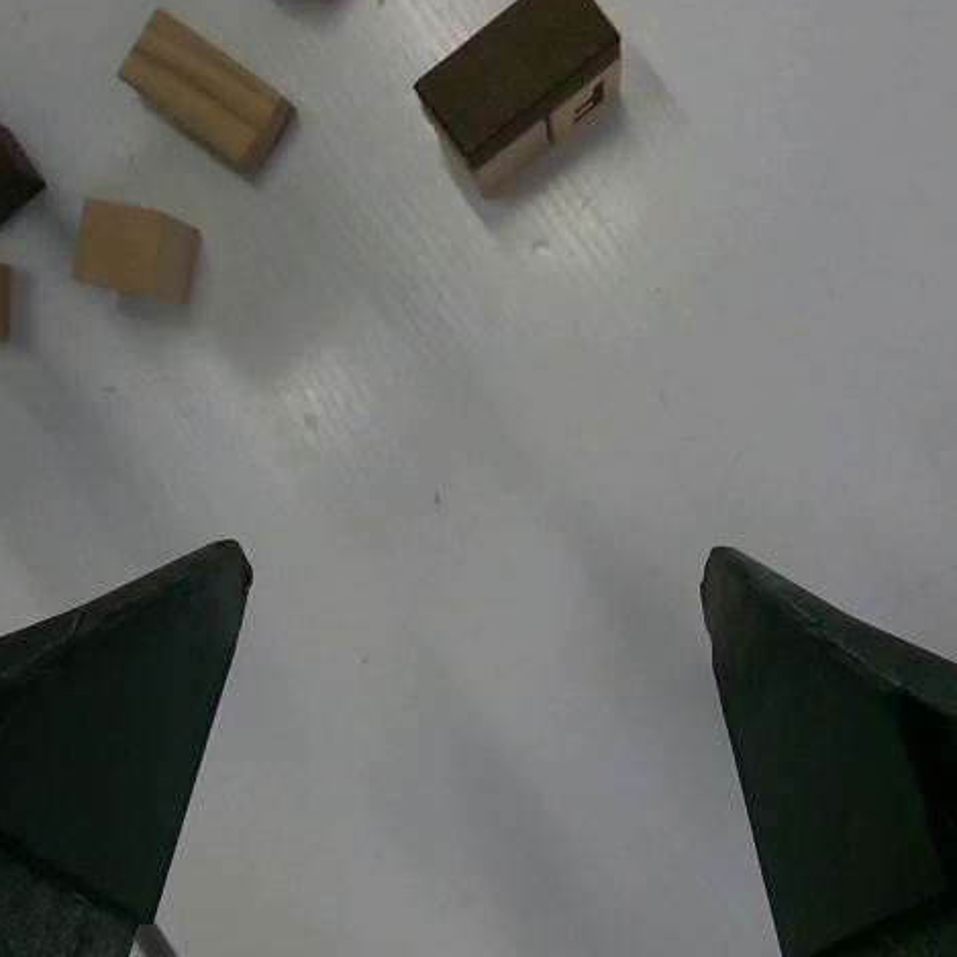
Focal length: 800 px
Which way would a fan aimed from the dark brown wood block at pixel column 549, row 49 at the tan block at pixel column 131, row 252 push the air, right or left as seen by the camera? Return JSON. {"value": "left"}
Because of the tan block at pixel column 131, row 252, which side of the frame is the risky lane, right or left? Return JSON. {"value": "left"}
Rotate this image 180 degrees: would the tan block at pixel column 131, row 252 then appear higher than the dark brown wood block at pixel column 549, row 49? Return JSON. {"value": "yes"}
